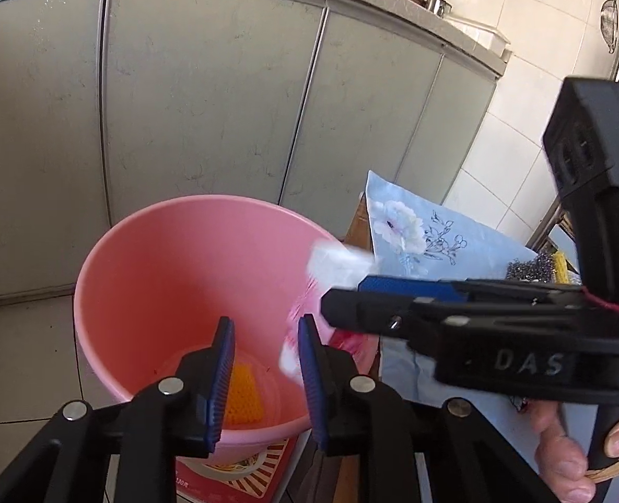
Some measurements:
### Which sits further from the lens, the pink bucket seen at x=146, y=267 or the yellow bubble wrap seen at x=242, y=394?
yellow bubble wrap

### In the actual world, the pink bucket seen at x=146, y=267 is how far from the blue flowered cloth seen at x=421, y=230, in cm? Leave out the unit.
30.0

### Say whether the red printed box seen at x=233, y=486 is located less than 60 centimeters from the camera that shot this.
yes

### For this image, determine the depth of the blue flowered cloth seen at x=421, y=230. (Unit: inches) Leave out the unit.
14.3

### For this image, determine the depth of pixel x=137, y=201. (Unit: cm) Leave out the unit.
56.7

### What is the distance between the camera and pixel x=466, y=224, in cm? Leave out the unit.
39.9

